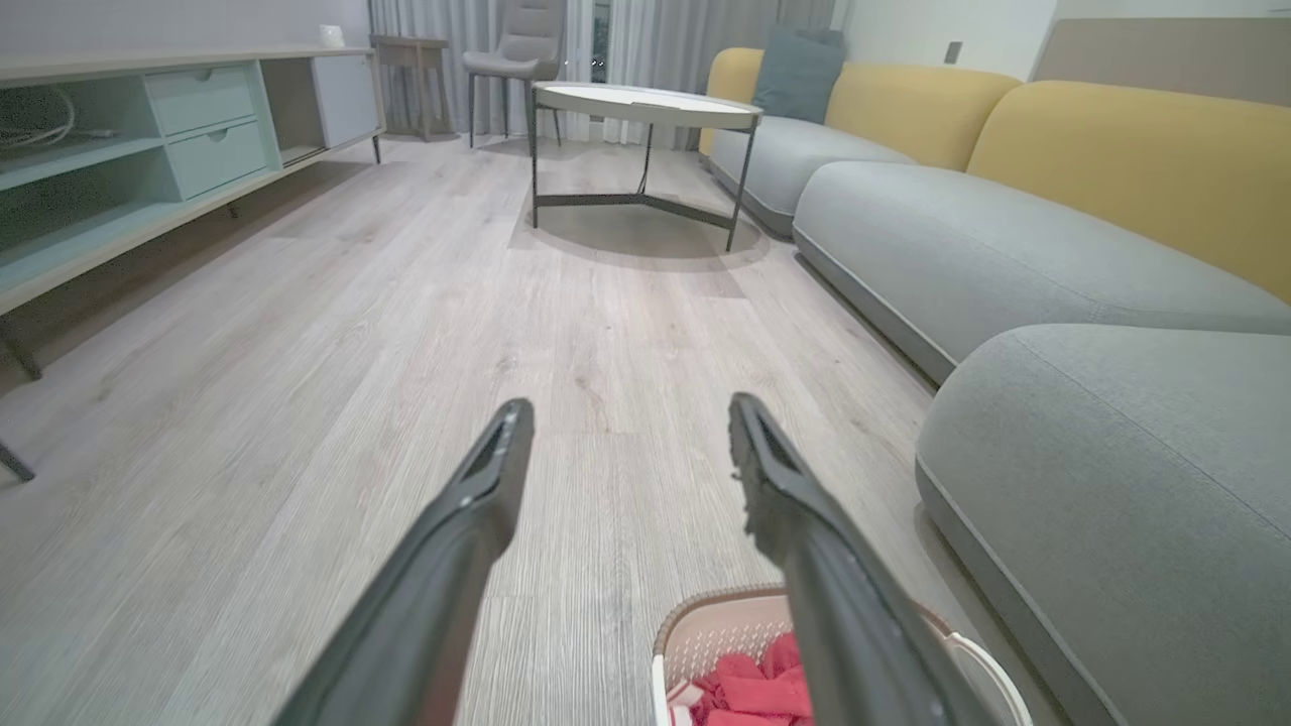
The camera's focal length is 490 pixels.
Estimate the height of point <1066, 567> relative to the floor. 19 centimeters
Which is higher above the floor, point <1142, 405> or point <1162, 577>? point <1142, 405>
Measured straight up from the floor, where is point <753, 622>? 11 centimeters
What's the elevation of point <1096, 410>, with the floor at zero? 33 centimeters
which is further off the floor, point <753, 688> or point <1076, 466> point <1076, 466>
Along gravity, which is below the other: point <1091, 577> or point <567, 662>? point <567, 662>
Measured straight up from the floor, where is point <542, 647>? 0 centimeters
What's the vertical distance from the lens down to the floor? 59 centimeters
